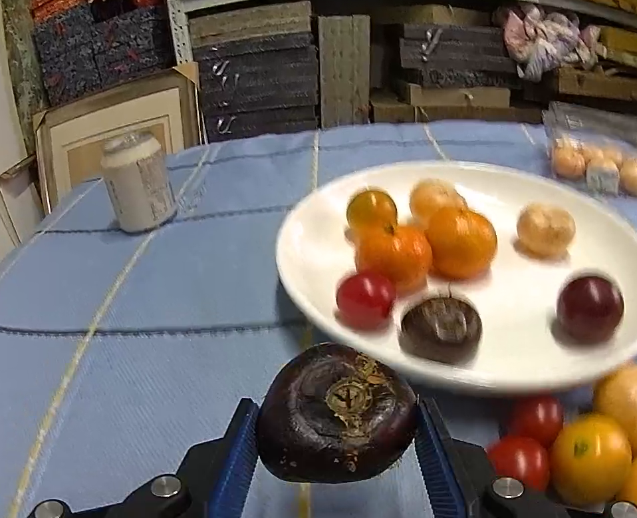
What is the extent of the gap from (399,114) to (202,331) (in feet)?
3.947

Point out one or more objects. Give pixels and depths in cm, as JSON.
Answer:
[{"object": "light-blue cloth", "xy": [84, 317], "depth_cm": 27.1}, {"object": "pale can", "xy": [136, 184], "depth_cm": 35.5}, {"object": "white oval plate", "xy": [509, 331], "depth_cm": 21.1}]

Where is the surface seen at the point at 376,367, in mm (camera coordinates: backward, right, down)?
(-118, 17, 32)

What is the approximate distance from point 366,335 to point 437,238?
0.079 m

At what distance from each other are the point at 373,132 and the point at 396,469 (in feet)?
1.601

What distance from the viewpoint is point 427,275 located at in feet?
0.788

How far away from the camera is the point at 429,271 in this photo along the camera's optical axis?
263 millimetres

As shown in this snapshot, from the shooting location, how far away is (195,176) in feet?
1.608

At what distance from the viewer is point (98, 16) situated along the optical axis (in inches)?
45.64

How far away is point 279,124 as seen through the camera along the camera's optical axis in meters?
1.321

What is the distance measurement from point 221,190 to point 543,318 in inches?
13.68

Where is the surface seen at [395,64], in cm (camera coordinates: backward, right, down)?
(-128.9, 25.5, -67.8)

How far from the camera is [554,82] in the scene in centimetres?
106.7

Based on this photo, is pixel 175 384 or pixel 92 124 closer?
pixel 175 384

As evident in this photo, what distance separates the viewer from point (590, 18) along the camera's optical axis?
1044 mm

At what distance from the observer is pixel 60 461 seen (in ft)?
0.551

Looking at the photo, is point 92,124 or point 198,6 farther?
point 92,124
